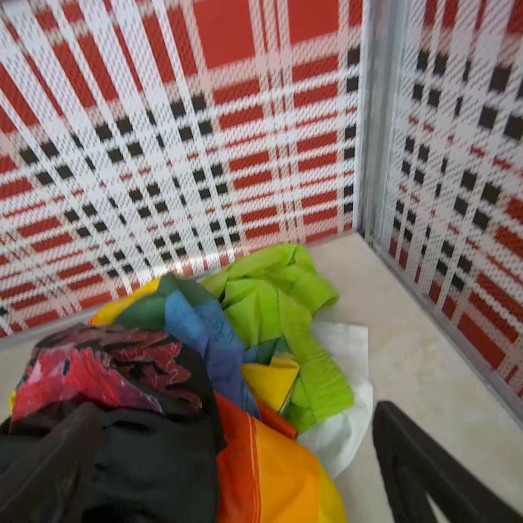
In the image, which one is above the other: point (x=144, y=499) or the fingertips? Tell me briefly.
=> The fingertips appear above point (x=144, y=499) in the image.
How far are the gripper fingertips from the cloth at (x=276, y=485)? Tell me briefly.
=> Close to 18.5 centimetres.
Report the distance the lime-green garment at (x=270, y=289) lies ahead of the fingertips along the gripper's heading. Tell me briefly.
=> 22.2 centimetres or so.
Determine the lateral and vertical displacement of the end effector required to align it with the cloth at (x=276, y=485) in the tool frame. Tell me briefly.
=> The gripper should go 3.1 centimetres right and 16.9 centimetres down.
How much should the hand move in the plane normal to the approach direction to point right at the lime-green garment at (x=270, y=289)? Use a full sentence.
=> It's 4.0 centimetres right and 9.7 centimetres down in the gripper's frame.
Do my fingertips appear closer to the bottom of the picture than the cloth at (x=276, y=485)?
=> No.
